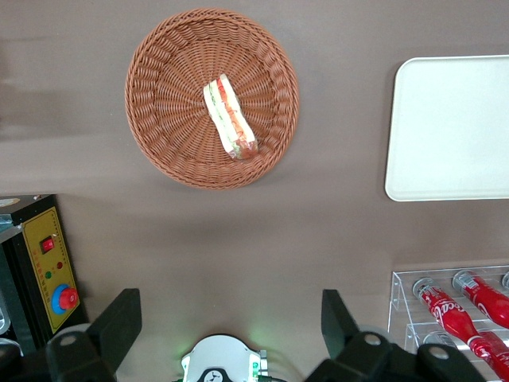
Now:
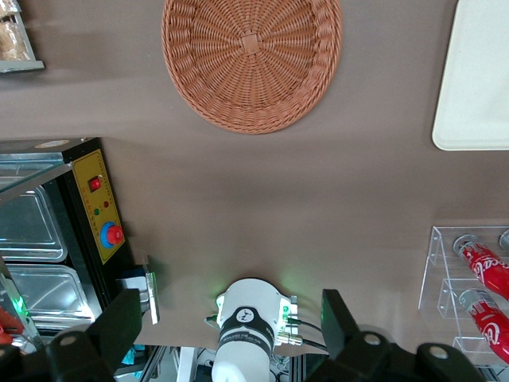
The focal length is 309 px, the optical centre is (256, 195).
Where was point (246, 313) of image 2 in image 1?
[214, 376]
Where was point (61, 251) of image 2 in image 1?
[3, 321]
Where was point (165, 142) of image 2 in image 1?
[126, 198]
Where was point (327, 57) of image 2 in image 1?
[286, 119]
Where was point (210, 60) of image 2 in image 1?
[173, 120]
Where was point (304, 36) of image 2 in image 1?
[264, 99]
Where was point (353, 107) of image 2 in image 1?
[312, 163]
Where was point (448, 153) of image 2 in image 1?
[400, 204]
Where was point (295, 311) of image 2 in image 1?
[265, 366]
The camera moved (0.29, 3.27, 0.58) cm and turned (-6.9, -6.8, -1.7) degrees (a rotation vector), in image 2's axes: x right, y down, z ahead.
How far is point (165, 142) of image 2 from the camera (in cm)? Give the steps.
Match in image 1: (126, 198)
Lens distortion: small
With the camera's turn undone = (126, 198) rotated by (6.9, 6.8, 1.7) degrees = (167, 158)
Parallax in y = 158 − 142 = 16 px
Pixels from centre = 158 − 195 = -37 px
Depth = (focal length × move down − pixels from centre × move ahead) / parallax = (309 × 3.27 − (-37) × 0.58) / 16 = (1010.43 − (-21.46)) / 16 = 1031.89 / 16 = 64.5 cm
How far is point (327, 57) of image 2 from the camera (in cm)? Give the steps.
Match in image 1: (286, 119)
Lens distortion: small
With the camera's turn undone = (286, 119) rotated by (6.9, 6.8, 1.7) degrees = (329, 78)
Parallax in y = 78 − 57 = 21 px
Pixels from centre = 78 − 195 = -117 px
Depth = (focal length × move down − pixels from centre × move ahead) / parallax = (309 × 3.27 − (-117) × 0.58) / 21 = (1010.43 − (-67.86)) / 21 = 1078.29 / 21 = 51.3 cm
